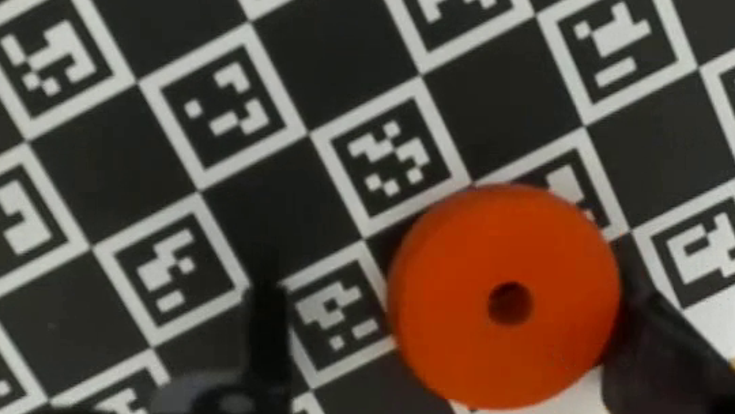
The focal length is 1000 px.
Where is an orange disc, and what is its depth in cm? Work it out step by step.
Position in the image: (504, 289)
Edges: (399, 340), (610, 251)
Apparent size = √((610 - 399)² + (340 - 251)²) = 229 px
Actual size ≈ 3.6 cm
Distance = focal length · actual size / apparent size = 1000 · 3.6 / 229 = 15.7 cm
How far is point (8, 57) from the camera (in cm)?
15.4
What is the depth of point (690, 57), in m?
0.159
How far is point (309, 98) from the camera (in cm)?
15.8
